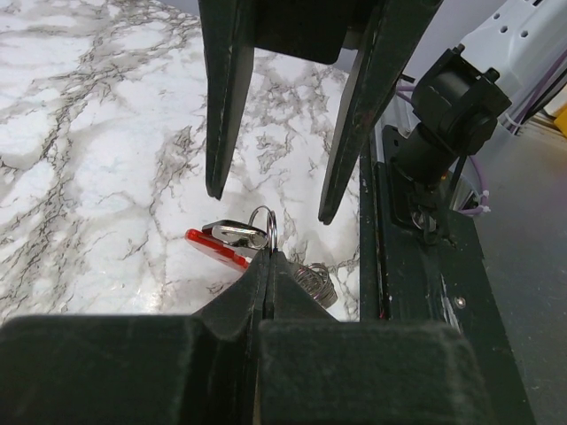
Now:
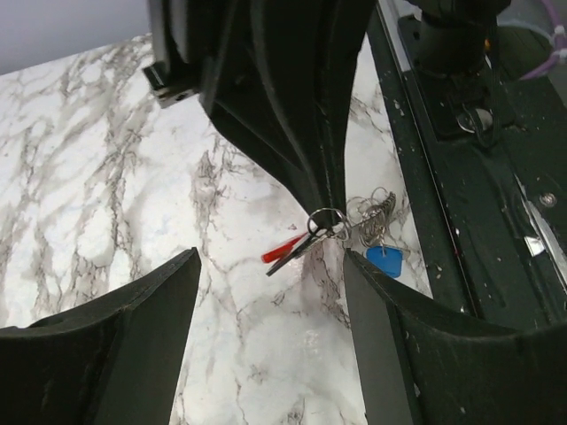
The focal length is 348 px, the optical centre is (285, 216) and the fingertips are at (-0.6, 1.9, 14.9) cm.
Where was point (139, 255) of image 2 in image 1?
[70, 178]
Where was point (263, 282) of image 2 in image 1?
[206, 266]
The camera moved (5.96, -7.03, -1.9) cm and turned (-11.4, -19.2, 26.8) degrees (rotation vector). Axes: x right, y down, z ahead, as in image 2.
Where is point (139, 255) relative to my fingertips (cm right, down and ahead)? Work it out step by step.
Match in image 1: (70, 178)
Lens distortion: small
With the camera's turn undone = (70, 178) rotated by (11.4, 19.2, -26.8) degrees = (193, 183)
Parallax in y = 183 − 255 = -72 px
Pixels from centre = 183 − 216 = -33 px
Depth = (focal length × move down − pixels from centre × move ahead) / parallax = (348 × (-7.03) − (-33) × (-1.9)) / (-72) = (-2446.44 − 62.7) / (-72) = -2509.14 / (-72) = 34.8 cm
Right of the camera ≈ -14.8 cm
Down from the camera ≈ 3.9 cm
From the fingertips = (right, down, depth) − fingertips = (-14.8, 3.9, 34.8) − (-0.6, 1.9, 14.9) = (-14.2, 2.0, 19.9) cm
Would the fingertips close on that exact spot? no
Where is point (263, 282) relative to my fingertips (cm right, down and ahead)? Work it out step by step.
Match in image 1: (206, 266)
Lens distortion: small
With the camera's turn undone = (206, 266) rotated by (11.4, 19.2, -26.8) degrees = (335, 201)
Parallax in y = 201 − 282 = -81 px
Pixels from centre = 201 − 216 = -15 px
Depth = (focal length × move down − pixels from centre × move ahead) / parallax = (348 × (-7.03) − (-15) × (-1.9)) / (-81) = (-2446.44 − 28.5) / (-81) = -2474.94 / (-81) = 30.6 cm
Right of the camera = (x − centre x) × depth / focal length = (263 − 285) × 30.6 / 348 = -1.9 cm
Down from the camera = (y − centre y) × depth / focal length = (282 − 216) × 30.6 / 348 = 5.8 cm
From the fingertips = (right, down, depth) − fingertips = (-1.9, 5.8, 30.6) − (-0.6, 1.9, 14.9) = (-1.3, 3.9, 15.7) cm
Would the fingertips close on that exact spot? no
